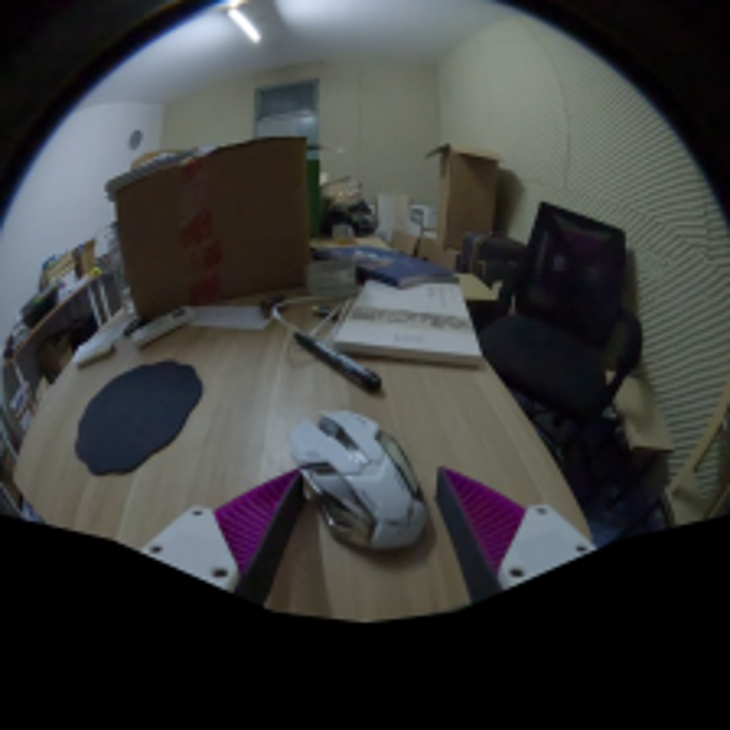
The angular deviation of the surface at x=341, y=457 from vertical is 81 deg.
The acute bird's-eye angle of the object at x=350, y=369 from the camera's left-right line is 45 deg.
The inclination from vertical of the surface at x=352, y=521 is 31 deg.
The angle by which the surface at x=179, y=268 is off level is 89 deg.
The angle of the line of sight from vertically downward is 54 deg.
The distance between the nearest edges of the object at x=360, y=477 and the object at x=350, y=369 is 4 in.
